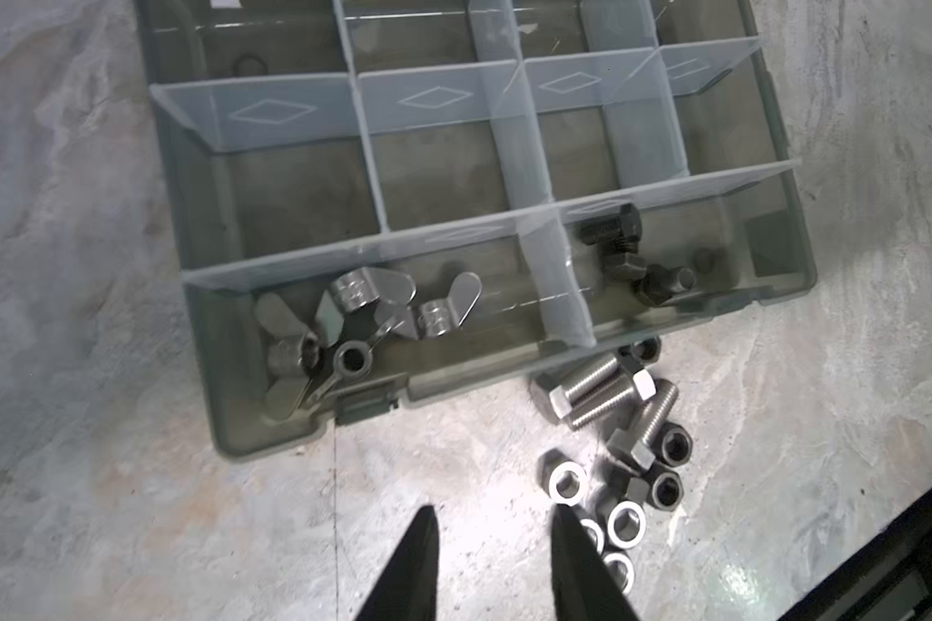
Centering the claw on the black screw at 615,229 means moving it 7cm right and 1cm up.
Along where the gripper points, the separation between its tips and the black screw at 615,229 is 15cm.
